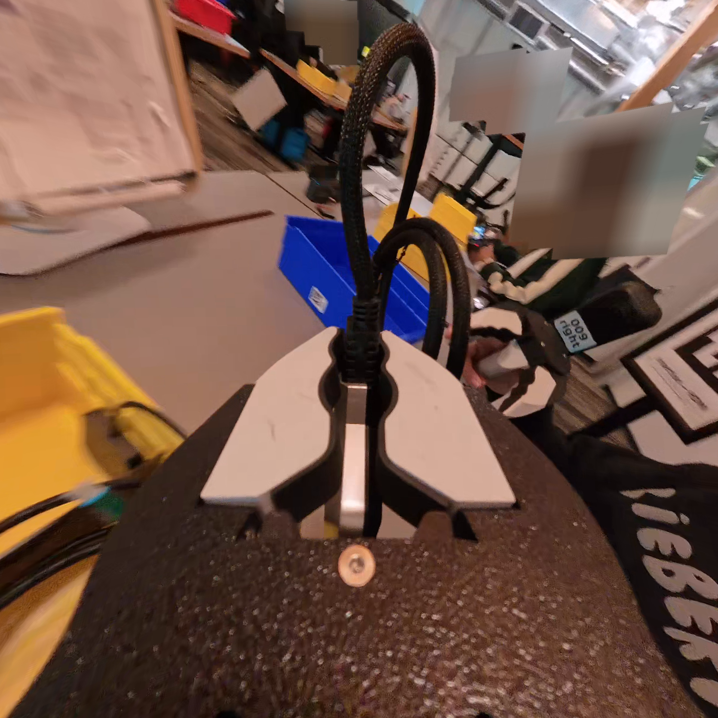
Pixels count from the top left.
Query: Which sits in front relative to the camera, point column 36, row 12 or point column 264, row 33?
Result: Point column 36, row 12
Query: Tell me how far into the scene point column 114, row 63 sits, measured from the camera. I need it in inches.
Result: Approximately 13.3 inches
Query: Please tell me the depth of point column 67, row 317 as seen from the camera. I need it in inches.
Result: Approximately 13.4 inches
Query: camera to point column 700, row 309 distance pls
I need it in inches.
Result: Approximately 25.2 inches
Query: What's the camera depth reading for point column 143, row 176? I need it in inches.
Result: Approximately 15.1 inches
Query: Is point column 255, row 169 more distant from the camera than 50 inches? Yes or no?
Result: Yes
Query: Give me the direct distance from point column 67, row 317 to point column 264, row 33. I need it in inches.
Result: Approximately 154.7 inches
